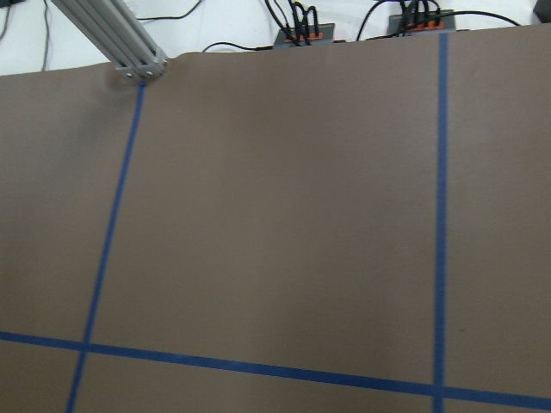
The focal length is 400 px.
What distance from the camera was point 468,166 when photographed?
42.5 cm

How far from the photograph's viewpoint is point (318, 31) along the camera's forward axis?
601 millimetres

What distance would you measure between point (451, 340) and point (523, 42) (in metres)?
0.34

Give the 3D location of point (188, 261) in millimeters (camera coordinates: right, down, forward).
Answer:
(-104, 67, 473)

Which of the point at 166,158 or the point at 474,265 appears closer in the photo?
the point at 474,265

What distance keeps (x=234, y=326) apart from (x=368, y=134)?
26.7 cm

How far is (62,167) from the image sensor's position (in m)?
0.56

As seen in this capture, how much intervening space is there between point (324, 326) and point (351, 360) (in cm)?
4.2

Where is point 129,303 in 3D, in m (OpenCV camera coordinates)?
(-0.175, 0.118, 0.476)

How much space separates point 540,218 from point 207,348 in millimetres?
370

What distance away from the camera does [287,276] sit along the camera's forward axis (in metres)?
0.44

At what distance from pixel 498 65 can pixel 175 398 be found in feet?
1.70

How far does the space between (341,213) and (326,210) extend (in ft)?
0.06

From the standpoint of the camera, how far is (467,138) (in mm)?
435

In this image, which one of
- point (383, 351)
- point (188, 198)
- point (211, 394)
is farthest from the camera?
point (188, 198)

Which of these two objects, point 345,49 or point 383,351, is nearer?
point 383,351

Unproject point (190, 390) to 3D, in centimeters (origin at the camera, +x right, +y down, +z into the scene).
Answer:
(-9.2, 20.0, 42.8)

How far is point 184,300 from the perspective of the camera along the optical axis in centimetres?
46.0

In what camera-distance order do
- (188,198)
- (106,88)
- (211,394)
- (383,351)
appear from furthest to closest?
(106,88)
(188,198)
(211,394)
(383,351)

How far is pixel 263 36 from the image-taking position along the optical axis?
2.223ft

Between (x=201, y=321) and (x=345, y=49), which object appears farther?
(x=345, y=49)

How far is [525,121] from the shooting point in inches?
16.69

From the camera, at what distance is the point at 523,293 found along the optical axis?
0.38 meters
